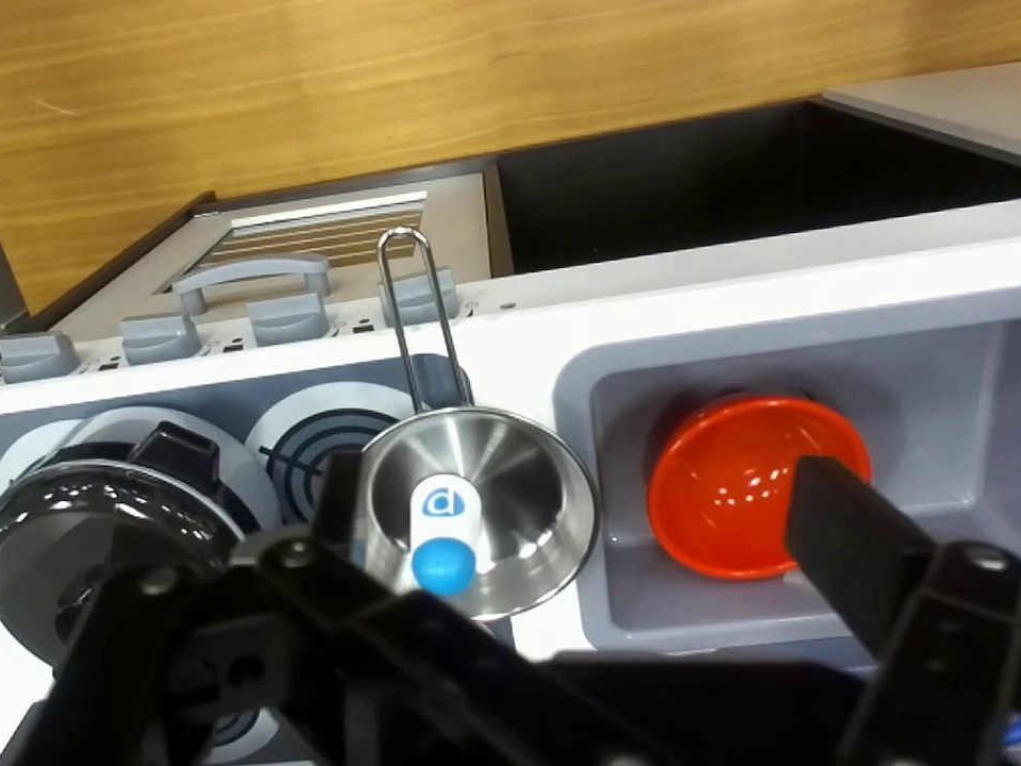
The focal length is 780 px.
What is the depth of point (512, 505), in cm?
38.5
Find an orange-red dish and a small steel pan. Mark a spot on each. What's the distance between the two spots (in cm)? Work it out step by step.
Orange-red dish: at (722, 479), depth ≈ 43.2 cm
Small steel pan: at (536, 467), depth ≈ 37.3 cm
Gap in the image plane ≈ 11.1 cm
Depth gap = 43.2 − 37.3 = 5.9 cm
Total distance = √(gap in the image plane² + depth gap²) = √(11.1² + 5.9²) = 12.6 cm
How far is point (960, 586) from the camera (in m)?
0.11
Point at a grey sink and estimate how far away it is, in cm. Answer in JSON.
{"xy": [920, 432], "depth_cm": 44.1}
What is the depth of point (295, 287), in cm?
47.2
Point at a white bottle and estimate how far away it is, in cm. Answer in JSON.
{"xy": [446, 516], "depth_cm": 34.8}
